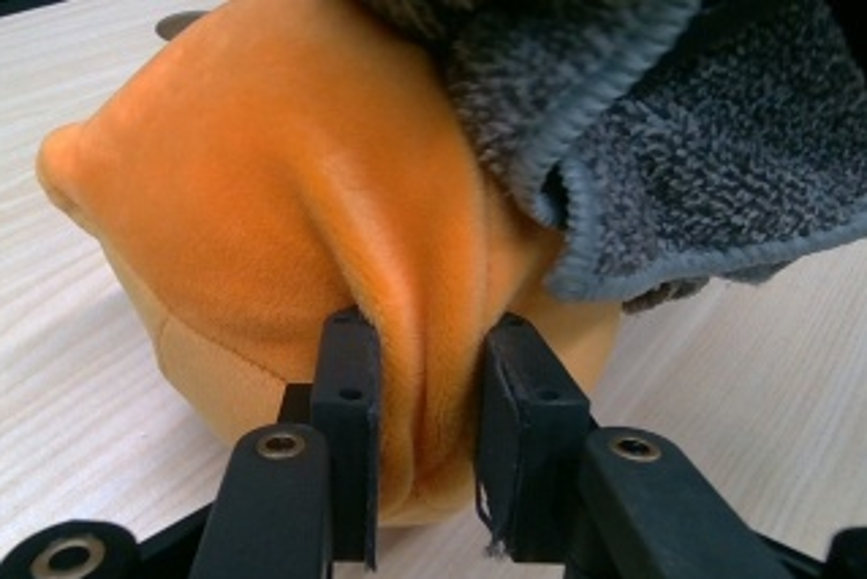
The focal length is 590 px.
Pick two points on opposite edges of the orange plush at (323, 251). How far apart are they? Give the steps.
Real size ≈ 9.4 cm
Edge pixels: (168, 47), (471, 445)
Size in pixels = √((471 − 168)² + (445 − 47)²) = 500 px
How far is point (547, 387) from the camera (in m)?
0.08
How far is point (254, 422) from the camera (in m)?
0.12
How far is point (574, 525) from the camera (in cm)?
7.6
